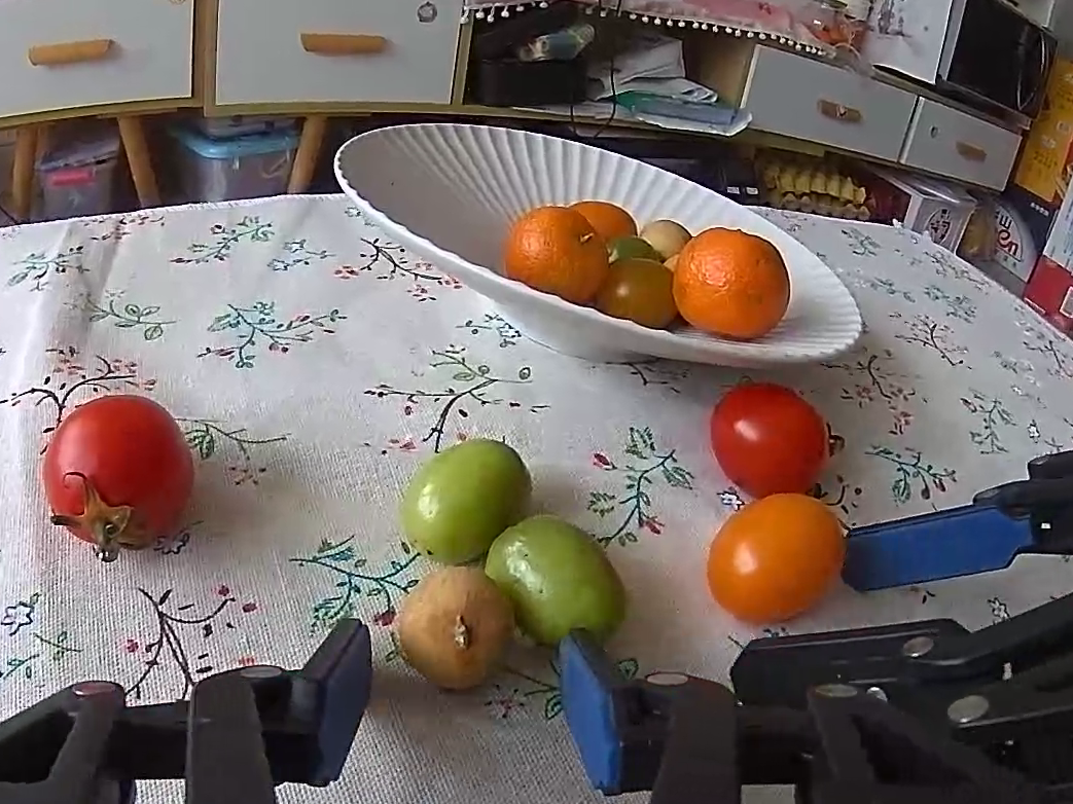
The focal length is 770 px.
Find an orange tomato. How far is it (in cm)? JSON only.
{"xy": [775, 557], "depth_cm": 17.2}
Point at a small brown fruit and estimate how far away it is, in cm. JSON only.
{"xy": [455, 622], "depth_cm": 15.2}
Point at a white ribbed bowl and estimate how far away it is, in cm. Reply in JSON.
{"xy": [449, 190], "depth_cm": 30.8}
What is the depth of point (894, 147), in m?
1.337
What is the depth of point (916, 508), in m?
0.235
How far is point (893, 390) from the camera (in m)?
0.290
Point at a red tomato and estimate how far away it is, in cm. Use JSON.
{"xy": [117, 469], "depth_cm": 16.4}
